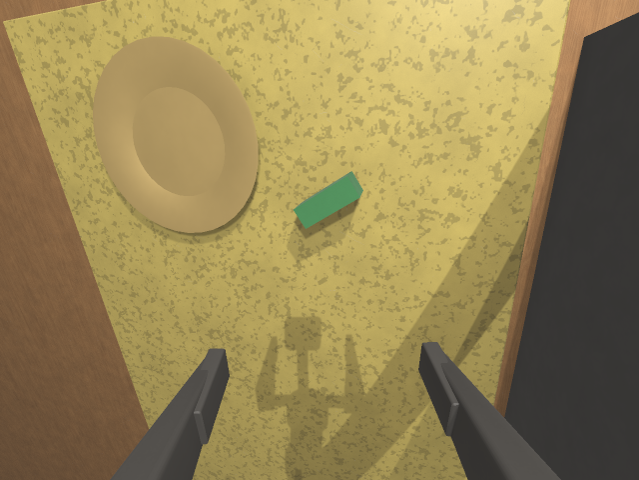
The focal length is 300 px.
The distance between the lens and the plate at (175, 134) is 0.387 meters.
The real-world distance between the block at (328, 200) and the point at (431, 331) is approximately 0.232 meters.
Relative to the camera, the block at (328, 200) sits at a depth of 0.335 meters.
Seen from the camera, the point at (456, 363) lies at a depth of 0.416 meters.
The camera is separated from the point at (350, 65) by 0.318 meters.
